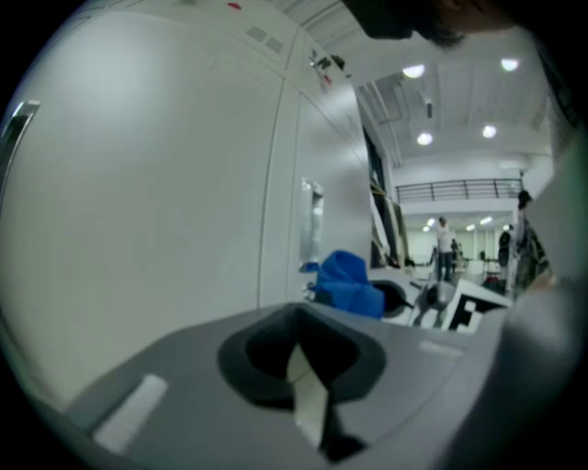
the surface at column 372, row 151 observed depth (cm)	350
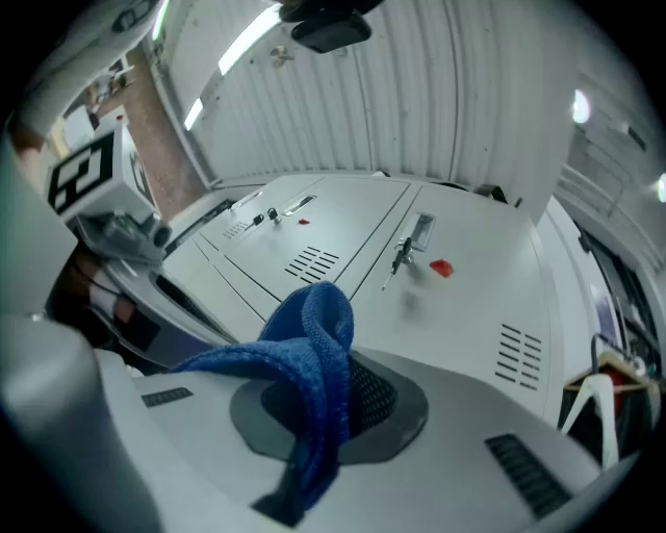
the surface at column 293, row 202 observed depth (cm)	40
